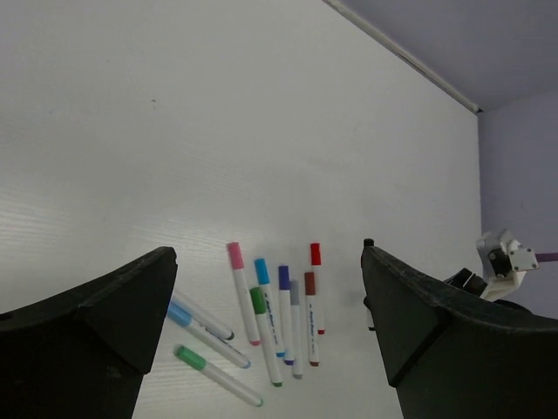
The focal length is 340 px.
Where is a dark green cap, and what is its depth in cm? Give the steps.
Position in the image: (258, 303)
Opposite edges: (255, 287), (260, 313)
Size in the image = √((260 − 255)² + (313 − 287)²) = 26 px
Real size ≈ 3.2 cm
Depth = focal length × real size / size in the image = 340 × 3.2 / 26 = 41.8 cm
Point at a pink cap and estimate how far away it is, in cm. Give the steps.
Position in the image: (233, 248)
Opposite edges: (232, 242), (238, 268)
Size in the image = √((238 − 232)² + (268 − 242)²) = 27 px
Real size ≈ 3.1 cm
Depth = focal length × real size / size in the image = 340 × 3.1 / 27 = 39.0 cm
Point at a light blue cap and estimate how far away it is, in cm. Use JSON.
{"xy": [262, 274], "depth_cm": 40.9}
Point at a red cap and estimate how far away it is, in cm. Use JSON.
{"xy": [315, 246], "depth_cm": 46.8}
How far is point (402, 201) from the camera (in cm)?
61.1
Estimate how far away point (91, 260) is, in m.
0.306
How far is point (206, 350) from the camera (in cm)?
36.3
